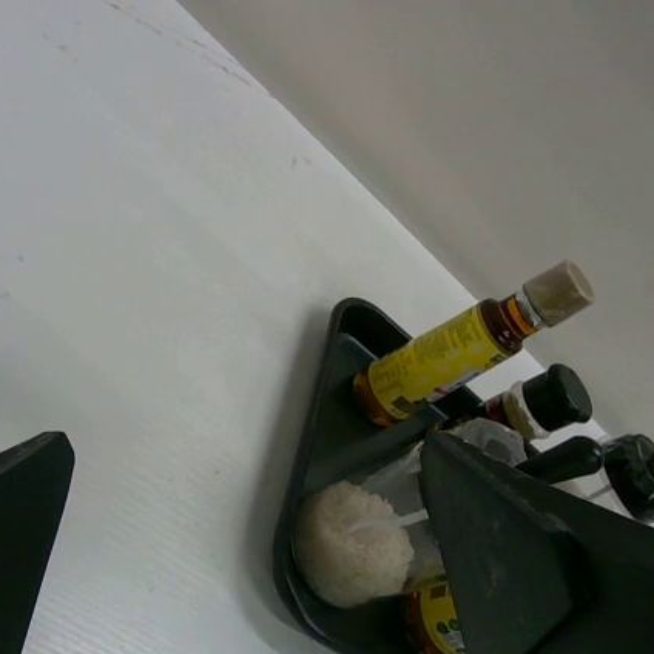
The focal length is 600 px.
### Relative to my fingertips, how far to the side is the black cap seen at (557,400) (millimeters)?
184 right

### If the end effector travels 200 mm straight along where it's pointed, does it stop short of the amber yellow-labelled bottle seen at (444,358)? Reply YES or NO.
NO

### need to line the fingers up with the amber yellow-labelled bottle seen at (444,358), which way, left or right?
right

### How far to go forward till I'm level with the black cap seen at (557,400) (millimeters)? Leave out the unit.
139

